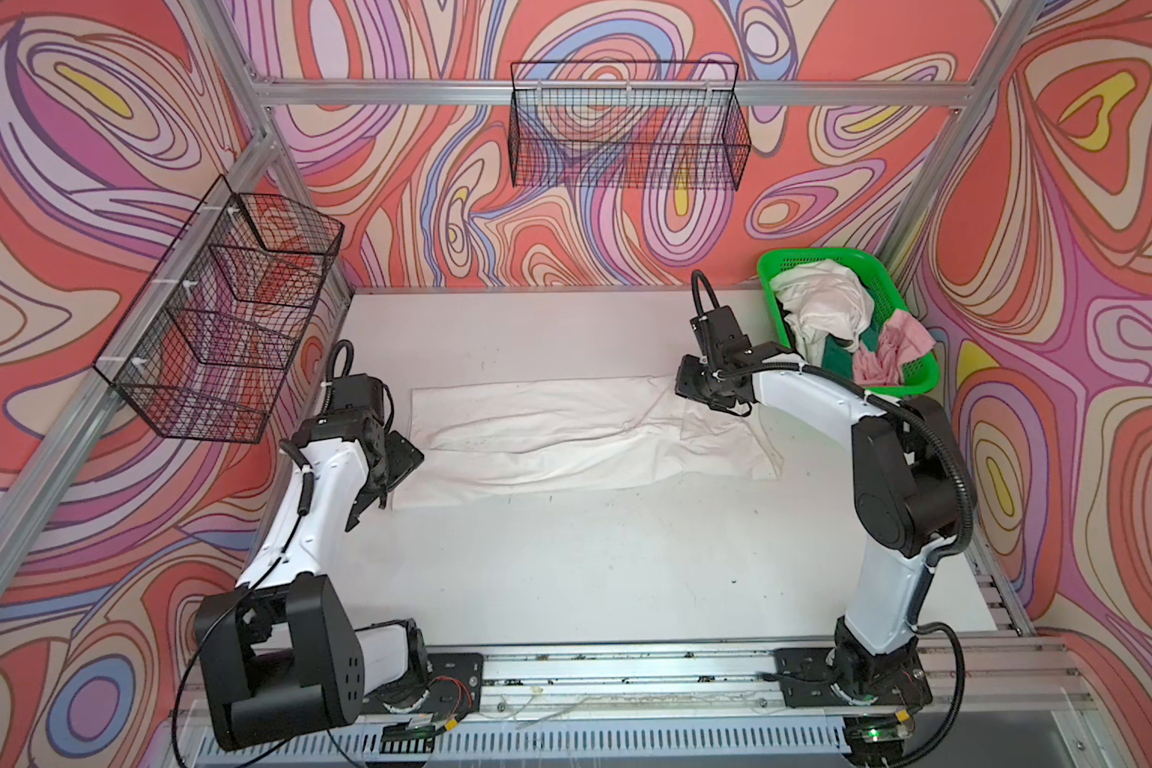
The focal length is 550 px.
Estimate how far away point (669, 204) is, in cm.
113.7
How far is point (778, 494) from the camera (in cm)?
93.1
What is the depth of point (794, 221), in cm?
116.1
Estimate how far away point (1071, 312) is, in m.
0.754
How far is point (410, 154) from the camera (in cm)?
103.3
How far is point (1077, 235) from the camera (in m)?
0.748
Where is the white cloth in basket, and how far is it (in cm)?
(817, 300), 106.4 cm
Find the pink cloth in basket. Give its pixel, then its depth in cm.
(902, 339), 103.8 cm
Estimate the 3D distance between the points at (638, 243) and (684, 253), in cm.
10.7
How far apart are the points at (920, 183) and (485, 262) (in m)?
0.899
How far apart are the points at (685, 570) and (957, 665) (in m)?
0.361
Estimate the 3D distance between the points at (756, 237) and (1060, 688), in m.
0.876
